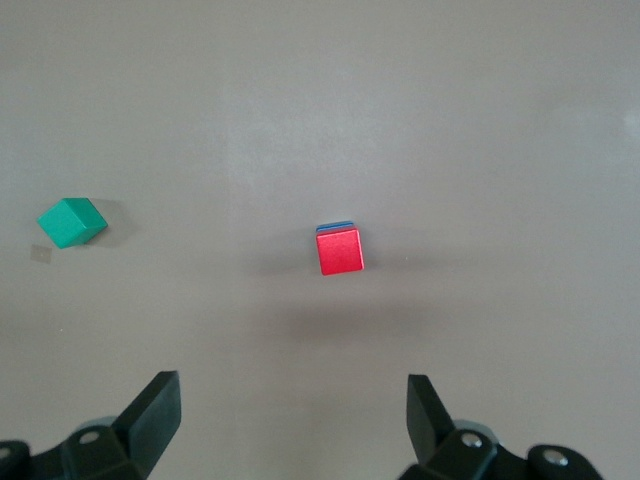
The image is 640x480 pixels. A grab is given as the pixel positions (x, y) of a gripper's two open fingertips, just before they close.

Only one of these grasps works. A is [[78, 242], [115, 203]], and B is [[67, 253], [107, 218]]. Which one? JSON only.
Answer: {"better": "B", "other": "finger_hits_object"}

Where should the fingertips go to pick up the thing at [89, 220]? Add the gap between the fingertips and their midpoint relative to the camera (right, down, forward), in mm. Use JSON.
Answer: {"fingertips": [[76, 189], [77, 254]], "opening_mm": 90, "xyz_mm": [-338, -27, 528]}

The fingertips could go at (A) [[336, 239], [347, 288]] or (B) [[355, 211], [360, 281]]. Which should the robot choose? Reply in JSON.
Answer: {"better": "B", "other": "finger_hits_object"}

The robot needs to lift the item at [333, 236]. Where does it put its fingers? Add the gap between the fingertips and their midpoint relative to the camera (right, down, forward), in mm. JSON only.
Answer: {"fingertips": [[310, 253], [367, 244]], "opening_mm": 72, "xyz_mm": [21, 10, 486]}

